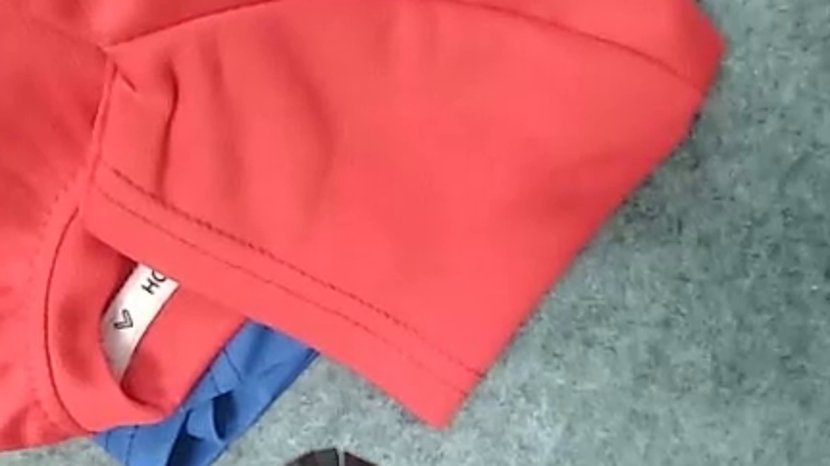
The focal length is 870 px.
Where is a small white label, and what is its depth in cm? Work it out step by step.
Pixel: (149, 289)
Endpoints: (108, 306), (147, 330)
Apparent size = √((147 − 108)² + (330 − 306)²) = 46 px
True size ≈ 1.0 cm
Distance from the camera = focal length × true size ÷ apparent size = 870 × 1.0 ÷ 46 = 18.9 cm
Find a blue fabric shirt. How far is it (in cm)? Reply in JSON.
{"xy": [170, 449], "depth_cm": 21.8}
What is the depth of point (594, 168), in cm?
19.9
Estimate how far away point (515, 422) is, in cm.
22.1
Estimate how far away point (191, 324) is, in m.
0.206
